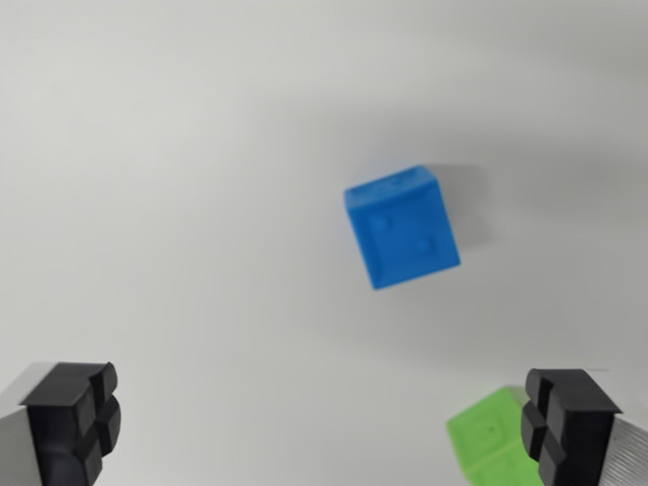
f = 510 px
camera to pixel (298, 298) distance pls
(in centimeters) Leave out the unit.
36.1

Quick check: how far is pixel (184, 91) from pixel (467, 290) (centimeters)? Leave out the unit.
22.9

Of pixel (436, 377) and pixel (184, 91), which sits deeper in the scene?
pixel (436, 377)

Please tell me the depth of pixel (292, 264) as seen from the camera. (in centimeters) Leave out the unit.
35.4

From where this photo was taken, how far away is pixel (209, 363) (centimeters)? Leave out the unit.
37.6

